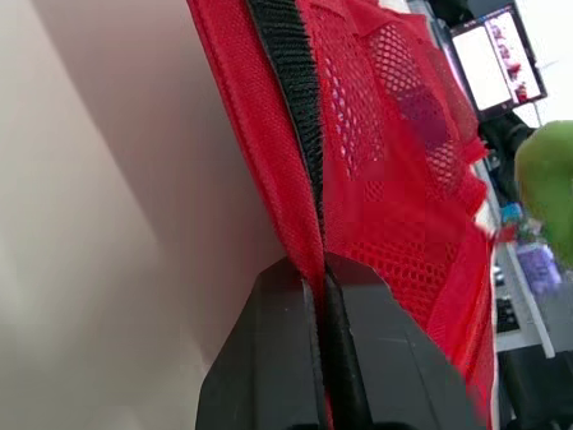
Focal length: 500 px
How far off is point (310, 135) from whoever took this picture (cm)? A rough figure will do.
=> 10
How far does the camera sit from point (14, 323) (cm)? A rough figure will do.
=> 8
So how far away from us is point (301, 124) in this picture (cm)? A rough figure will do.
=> 9
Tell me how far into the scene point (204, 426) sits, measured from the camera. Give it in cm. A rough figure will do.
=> 6
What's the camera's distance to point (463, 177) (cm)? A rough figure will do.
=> 24
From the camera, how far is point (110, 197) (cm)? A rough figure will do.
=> 10
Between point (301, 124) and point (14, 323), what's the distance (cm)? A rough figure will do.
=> 6
